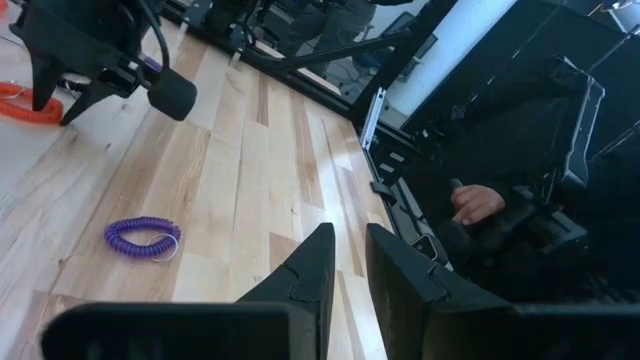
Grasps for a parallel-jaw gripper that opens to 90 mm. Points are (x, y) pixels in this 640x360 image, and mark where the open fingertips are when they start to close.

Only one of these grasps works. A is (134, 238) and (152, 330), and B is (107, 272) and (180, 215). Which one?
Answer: B

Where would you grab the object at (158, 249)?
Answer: [[139, 212], [149, 269]]

